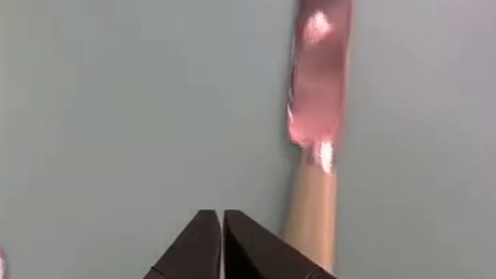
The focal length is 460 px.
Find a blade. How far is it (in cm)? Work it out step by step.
Position in the image: (323, 4)
Edge pixels: (295, 23), (349, 27)
Apparent span = √((349 - 295)² + (27 - 23)²) = 54 px
True span ≈ 1.9 cm
Depth = focal length × true span / apparent span = 460 × 1.9 / 54 = 16.2 cm
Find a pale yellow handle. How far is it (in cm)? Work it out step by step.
Position in the image: (315, 198)
Edge pixels: (287, 213), (337, 215)
Apparent span = √((337 - 287)² + (215 - 213)²) = 50 px
True span ≈ 1.5 cm
Depth = focal length × true span / apparent span = 460 × 1.5 / 50 = 13.8 cm
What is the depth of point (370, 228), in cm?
14.2
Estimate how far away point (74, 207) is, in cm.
16.5
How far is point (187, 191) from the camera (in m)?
0.16
